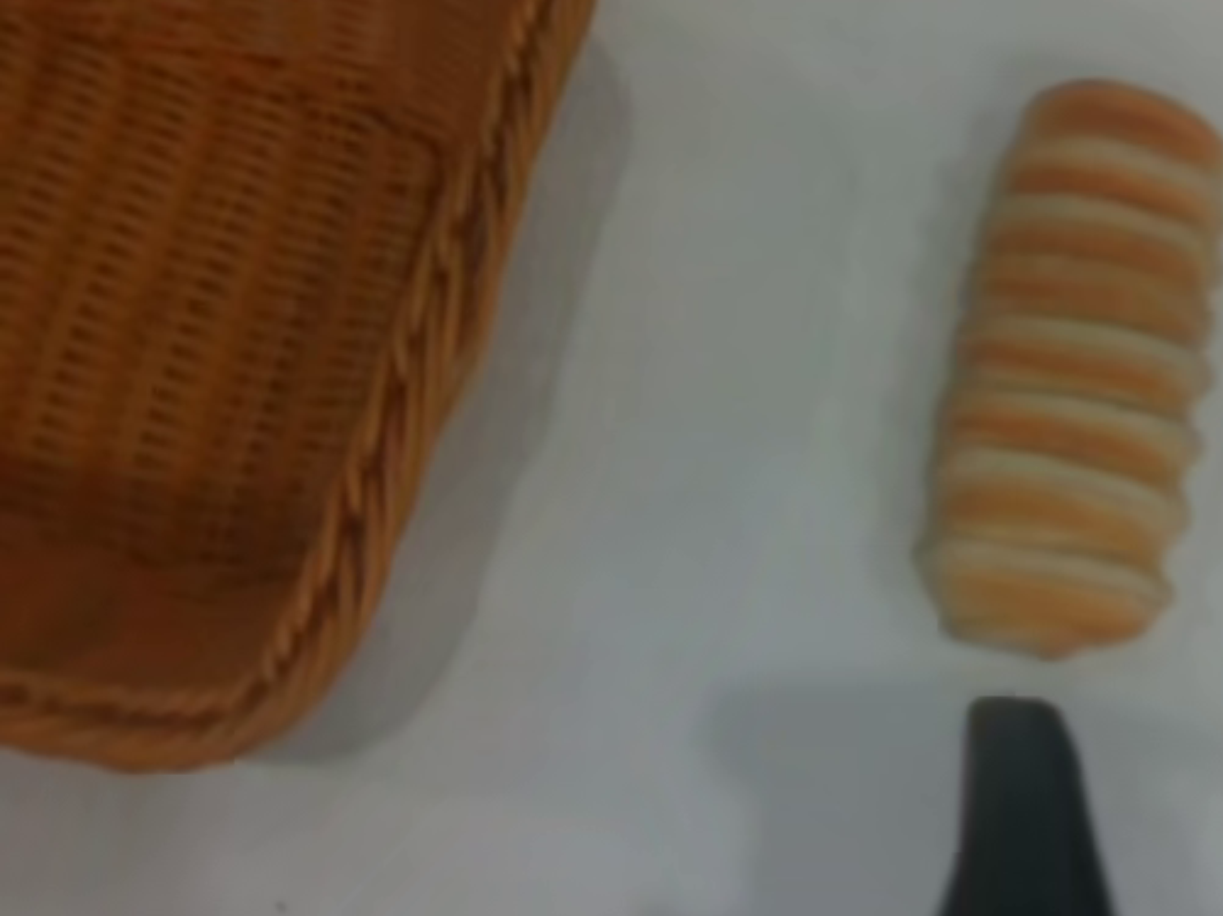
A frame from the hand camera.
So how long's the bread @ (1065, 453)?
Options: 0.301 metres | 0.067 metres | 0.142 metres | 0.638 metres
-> 0.142 metres
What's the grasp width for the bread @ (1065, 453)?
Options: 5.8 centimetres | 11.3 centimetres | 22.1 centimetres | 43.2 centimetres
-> 5.8 centimetres
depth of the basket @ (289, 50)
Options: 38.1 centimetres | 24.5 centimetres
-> 38.1 centimetres
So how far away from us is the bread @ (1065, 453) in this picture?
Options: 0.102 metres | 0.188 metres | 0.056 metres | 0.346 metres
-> 0.346 metres
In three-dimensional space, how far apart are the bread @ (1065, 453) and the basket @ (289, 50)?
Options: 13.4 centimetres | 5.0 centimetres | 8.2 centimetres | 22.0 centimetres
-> 22.0 centimetres
